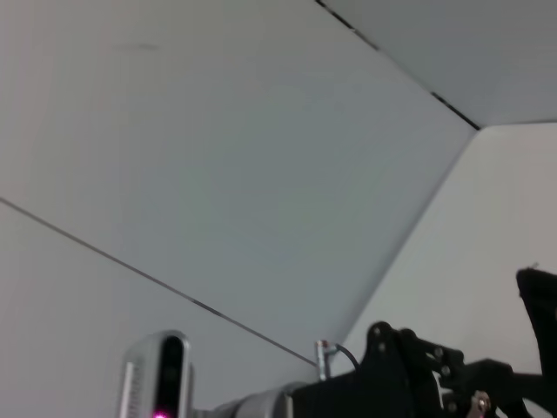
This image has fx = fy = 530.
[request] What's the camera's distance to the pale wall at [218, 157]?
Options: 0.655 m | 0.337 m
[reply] 0.655 m
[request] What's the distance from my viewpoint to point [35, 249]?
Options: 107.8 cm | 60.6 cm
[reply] 60.6 cm
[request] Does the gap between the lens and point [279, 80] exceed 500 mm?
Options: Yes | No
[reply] Yes
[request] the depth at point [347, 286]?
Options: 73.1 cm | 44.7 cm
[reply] 73.1 cm
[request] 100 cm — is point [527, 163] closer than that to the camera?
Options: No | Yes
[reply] Yes
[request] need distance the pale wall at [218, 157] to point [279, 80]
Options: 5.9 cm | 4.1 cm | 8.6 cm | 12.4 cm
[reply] 12.4 cm
